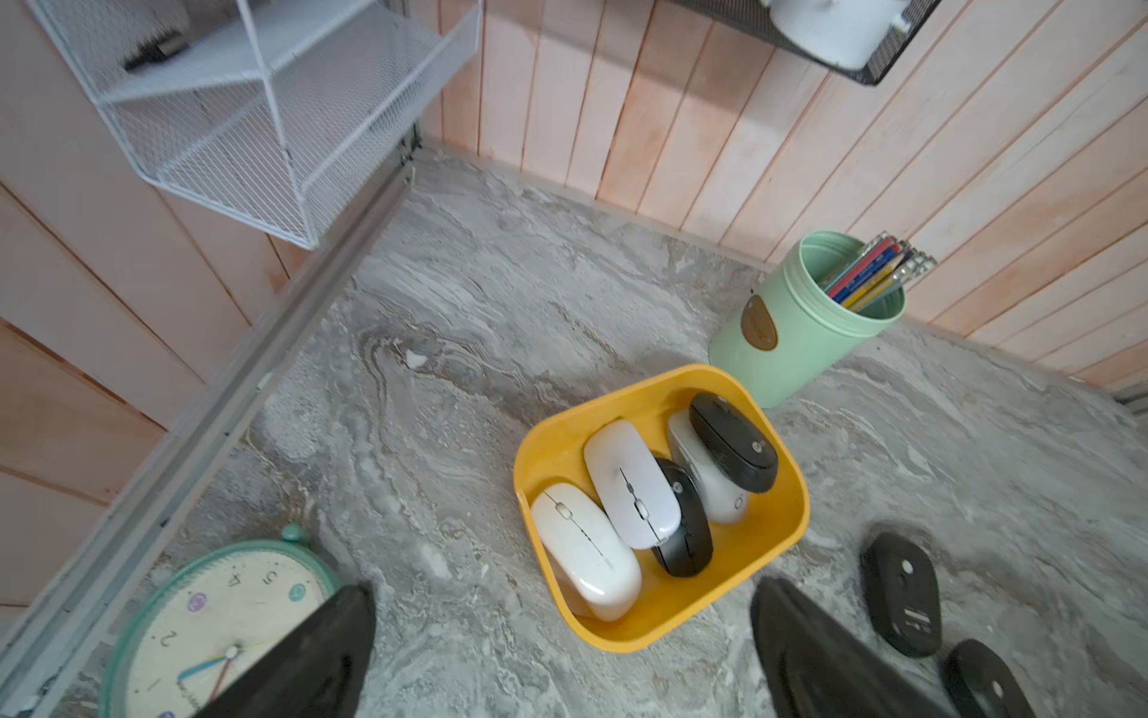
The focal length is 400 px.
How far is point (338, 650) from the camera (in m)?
0.081
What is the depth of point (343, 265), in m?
0.436
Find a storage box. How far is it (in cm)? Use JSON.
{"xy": [751, 542], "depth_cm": 34.1}
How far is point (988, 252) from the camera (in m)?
0.519
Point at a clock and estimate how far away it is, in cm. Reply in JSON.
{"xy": [241, 596], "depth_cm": 26.1}
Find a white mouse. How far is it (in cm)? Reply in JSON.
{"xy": [592, 559], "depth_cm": 31.3}
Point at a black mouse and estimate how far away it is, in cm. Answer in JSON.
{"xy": [743, 452], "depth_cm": 33.4}
